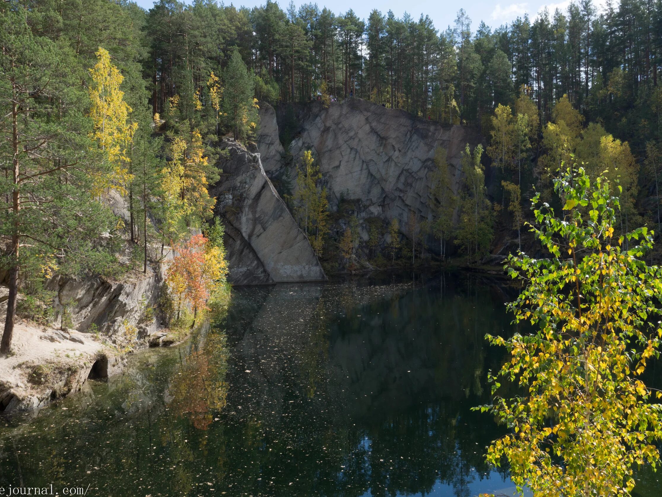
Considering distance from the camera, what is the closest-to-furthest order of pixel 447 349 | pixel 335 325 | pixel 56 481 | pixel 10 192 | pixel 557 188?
pixel 557 188, pixel 56 481, pixel 10 192, pixel 447 349, pixel 335 325

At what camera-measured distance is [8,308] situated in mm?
20574

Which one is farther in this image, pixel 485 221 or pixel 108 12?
pixel 485 221

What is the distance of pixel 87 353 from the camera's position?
931 inches

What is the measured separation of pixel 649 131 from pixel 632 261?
6810 cm

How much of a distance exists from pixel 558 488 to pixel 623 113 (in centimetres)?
7726

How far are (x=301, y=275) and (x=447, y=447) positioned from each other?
44075mm

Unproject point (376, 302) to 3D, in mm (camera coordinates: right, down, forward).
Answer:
(4397, 5350, 47967)

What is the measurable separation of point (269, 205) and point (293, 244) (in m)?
5.80

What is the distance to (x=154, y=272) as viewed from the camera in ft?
110

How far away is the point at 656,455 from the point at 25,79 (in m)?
23.7

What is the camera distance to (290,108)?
76.5 metres

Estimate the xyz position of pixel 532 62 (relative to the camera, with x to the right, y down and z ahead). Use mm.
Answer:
(33048, -30498, 80959)

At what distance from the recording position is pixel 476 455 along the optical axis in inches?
708

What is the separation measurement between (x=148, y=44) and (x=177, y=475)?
2210 inches

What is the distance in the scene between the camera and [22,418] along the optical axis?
18.3 metres

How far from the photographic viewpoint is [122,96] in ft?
112

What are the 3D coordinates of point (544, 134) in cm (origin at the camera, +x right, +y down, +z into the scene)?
(2836, -1517, 6570)

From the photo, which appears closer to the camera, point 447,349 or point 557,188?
point 557,188

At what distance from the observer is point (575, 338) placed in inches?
295

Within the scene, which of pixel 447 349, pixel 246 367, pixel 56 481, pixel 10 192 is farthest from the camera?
pixel 447 349

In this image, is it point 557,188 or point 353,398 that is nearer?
point 557,188

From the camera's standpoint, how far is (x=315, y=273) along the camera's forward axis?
62251mm
